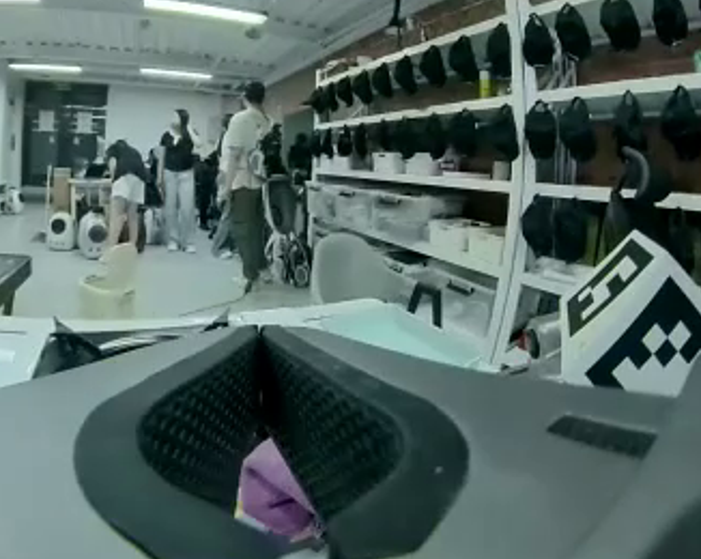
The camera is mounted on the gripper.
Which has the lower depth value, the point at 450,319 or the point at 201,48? The point at 450,319
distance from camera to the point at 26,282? About 1.83m
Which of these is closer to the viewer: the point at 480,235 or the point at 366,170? The point at 480,235
